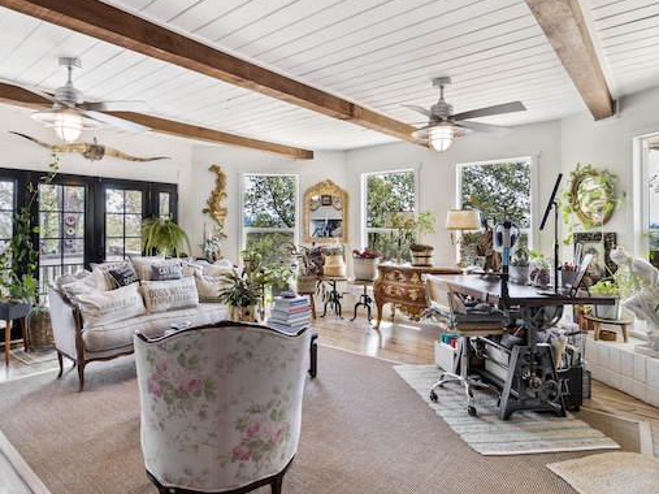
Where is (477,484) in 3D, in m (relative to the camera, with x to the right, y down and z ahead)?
(0.73, 1.17, 2.19)

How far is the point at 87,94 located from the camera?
366 cm

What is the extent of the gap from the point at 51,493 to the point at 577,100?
499cm

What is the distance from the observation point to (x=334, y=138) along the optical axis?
5716 millimetres

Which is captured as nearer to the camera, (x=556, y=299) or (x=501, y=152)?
(x=556, y=299)

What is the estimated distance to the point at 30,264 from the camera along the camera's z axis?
4380 millimetres

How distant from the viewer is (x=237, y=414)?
1.65 m

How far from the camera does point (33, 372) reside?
11.7 ft

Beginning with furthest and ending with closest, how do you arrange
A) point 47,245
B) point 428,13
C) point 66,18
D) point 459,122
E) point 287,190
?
point 287,190, point 47,245, point 459,122, point 428,13, point 66,18

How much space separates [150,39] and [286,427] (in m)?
2.15

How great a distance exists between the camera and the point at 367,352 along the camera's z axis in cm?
438

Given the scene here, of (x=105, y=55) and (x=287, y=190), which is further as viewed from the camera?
(x=287, y=190)

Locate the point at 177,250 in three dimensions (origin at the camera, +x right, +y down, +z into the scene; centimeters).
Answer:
(-201, 4, 552)

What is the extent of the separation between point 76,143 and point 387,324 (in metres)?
4.43

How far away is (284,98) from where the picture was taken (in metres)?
3.35

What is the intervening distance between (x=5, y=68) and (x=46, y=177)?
184 cm

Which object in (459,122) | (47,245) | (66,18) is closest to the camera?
(66,18)

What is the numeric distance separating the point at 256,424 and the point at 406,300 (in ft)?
11.5

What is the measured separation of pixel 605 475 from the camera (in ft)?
7.43

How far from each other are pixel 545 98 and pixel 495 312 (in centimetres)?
227

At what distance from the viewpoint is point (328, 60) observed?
9.85 feet

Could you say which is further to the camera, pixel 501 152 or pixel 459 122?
pixel 501 152

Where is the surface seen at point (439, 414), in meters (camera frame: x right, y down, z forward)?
(0.74, 1.13, 2.97)
